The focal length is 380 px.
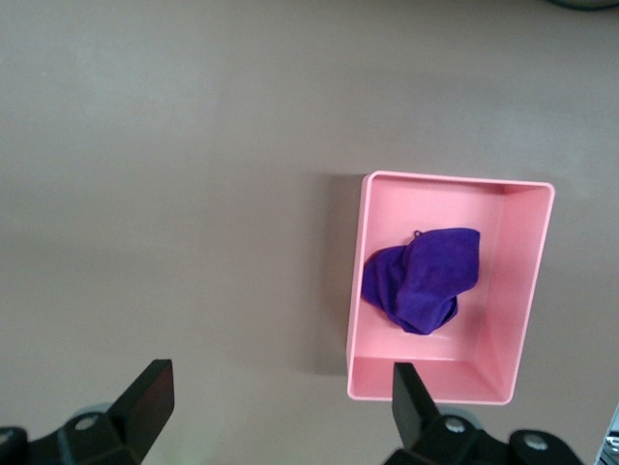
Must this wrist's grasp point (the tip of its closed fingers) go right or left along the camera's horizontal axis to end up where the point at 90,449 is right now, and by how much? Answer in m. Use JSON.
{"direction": "left", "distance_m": 0.046}

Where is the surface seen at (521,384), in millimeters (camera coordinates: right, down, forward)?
(366, 261, 646)

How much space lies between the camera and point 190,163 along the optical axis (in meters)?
0.55

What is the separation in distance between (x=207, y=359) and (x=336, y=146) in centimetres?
40.3

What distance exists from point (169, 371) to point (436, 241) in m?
0.48

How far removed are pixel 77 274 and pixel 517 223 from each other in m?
0.68

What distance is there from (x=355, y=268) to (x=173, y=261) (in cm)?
28.2

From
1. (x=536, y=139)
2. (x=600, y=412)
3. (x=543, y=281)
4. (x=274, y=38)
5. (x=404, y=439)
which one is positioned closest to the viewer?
(x=404, y=439)

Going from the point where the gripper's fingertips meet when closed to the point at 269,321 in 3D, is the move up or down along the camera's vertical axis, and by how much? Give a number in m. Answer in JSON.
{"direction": "down", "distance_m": 0.082}

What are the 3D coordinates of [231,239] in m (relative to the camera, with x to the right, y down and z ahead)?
(-0.123, 0.009, 0.576)

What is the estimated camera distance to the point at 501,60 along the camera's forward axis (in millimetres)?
531

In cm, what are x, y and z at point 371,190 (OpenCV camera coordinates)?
(9.0, -6.6, 56.6)

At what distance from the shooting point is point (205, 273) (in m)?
0.59

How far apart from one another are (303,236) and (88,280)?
0.34 m

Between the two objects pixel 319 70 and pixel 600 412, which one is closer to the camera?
pixel 319 70

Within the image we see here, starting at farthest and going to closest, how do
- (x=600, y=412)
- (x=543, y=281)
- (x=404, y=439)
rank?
1. (x=600, y=412)
2. (x=543, y=281)
3. (x=404, y=439)

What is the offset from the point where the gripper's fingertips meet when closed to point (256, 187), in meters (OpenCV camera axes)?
(-0.071, -0.129, 0.396)

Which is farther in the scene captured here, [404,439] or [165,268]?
[165,268]

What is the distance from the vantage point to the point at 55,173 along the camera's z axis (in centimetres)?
54.8

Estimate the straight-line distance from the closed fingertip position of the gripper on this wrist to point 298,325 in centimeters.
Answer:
45.7

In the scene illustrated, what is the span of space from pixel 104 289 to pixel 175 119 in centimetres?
28.9

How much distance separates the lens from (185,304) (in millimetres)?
597

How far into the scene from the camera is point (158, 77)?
523 millimetres

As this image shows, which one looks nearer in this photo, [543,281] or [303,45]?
[303,45]

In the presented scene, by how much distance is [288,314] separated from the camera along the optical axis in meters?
0.61

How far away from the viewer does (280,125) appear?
54.2 centimetres

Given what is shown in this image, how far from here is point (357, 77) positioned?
530mm
